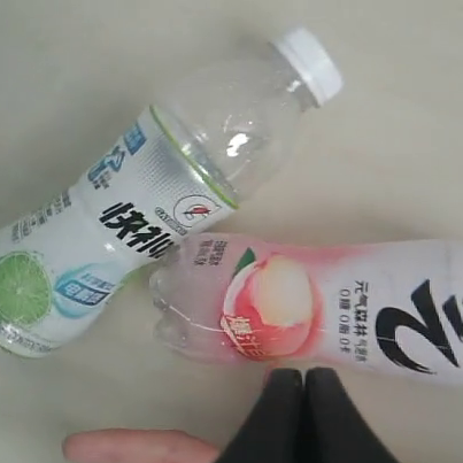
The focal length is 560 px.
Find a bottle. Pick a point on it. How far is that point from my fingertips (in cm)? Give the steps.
Where the fingertips would meet: pixel (298, 406), depth ≈ 12.0 cm
Bottle: pixel (195, 154), depth ≈ 28.2 cm
Ahead = object depth − fingertip depth = 28.2 − 12.0 = 16.2 cm
Right of the fingertips ≈ -5.2 cm
Down from the fingertips ≈ -8.3 cm
Straight-line distance = √(ahead² + right² + down²) = √(16.2² + (-5.2)² + (-8.3)²) = 18.9 cm
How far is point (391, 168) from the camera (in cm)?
30.9
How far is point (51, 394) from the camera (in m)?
0.34
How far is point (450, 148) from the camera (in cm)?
30.3
